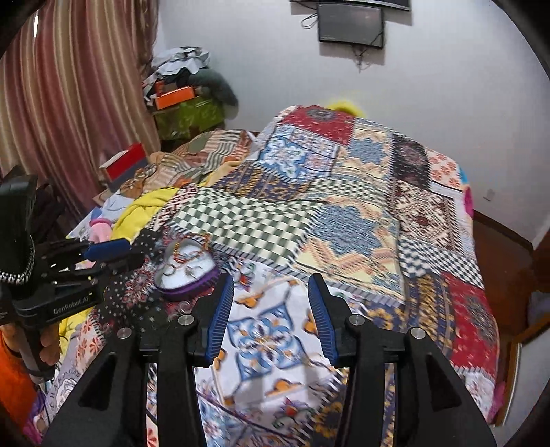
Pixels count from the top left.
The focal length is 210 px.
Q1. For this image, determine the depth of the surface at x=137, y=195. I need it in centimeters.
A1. 73.7 centimeters.

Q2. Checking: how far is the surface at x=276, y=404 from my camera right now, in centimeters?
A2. 18.0 centimeters.

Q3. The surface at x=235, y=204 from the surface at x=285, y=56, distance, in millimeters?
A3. 1338 millimeters.

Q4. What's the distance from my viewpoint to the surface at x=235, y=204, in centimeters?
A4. 40.3 centimeters.

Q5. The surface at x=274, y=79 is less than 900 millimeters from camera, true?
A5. No.

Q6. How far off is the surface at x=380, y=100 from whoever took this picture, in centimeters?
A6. 103.6 centimeters.

